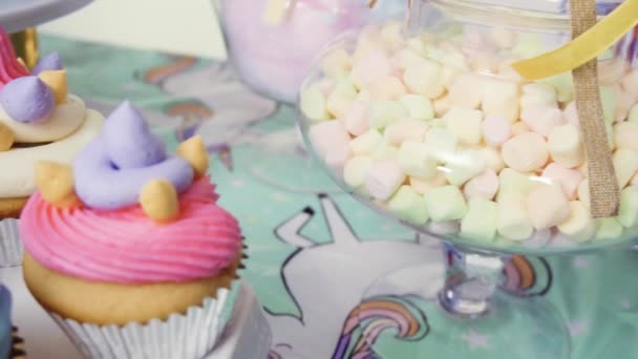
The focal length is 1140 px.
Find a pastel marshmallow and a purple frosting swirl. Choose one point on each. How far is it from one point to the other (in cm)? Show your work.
Pastel marshmallow: pixel (525, 152), depth ≈ 39.8 cm
Purple frosting swirl: pixel (125, 163), depth ≈ 35.0 cm
Difference in the image plane ≈ 13.2 cm
Depth difference = 39.8 - 35.0 = 4.8 cm
Total distance = √(difference in the image plane² + depth difference²) = √(13.2² + 4.8²) = 14.0 cm
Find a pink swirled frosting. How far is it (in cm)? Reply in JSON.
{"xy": [133, 240], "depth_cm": 34.6}
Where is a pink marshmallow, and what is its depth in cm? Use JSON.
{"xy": [565, 178], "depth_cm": 39.8}
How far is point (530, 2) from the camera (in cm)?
41.2
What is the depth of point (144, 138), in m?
0.348
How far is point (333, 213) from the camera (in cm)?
57.4
